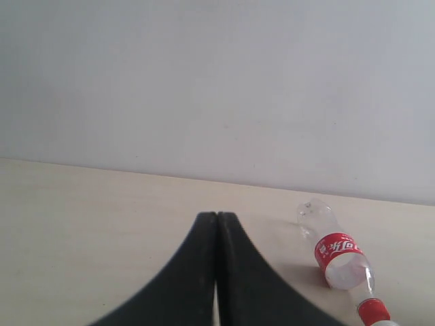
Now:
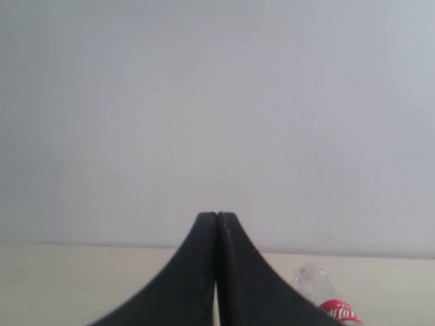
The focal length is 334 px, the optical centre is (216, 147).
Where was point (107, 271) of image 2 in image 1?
[117, 193]
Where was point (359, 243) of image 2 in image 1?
[366, 184]
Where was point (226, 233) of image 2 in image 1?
on the gripper
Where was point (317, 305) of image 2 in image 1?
[321, 237]
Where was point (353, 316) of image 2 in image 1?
[356, 248]
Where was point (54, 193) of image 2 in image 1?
[63, 115]
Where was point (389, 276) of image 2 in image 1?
[393, 216]
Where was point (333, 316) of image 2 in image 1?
[336, 247]
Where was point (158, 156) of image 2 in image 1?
[169, 83]
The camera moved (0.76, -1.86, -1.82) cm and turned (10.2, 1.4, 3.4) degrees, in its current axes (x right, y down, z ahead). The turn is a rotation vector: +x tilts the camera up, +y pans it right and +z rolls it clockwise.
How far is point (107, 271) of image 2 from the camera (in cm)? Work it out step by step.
Match in image 1: (117, 193)
Lens distortion: small
With the camera's turn undone = (117, 193) rotated by (-10.2, -1.4, -3.4) degrees = (108, 263)
Disparity in y = 263 - 271 = -8 px, too small to triangulate
Estimated depth ≈ 59.3 cm
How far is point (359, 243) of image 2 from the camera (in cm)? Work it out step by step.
Match in image 1: (366, 184)
Lens distortion: small
With the camera's turn undone = (366, 184) rotated by (-10.2, -1.4, -3.4) degrees = (365, 236)
Disparity in y = 236 - 243 = -7 px, too small to triangulate
Estimated depth ≈ 77.5 cm
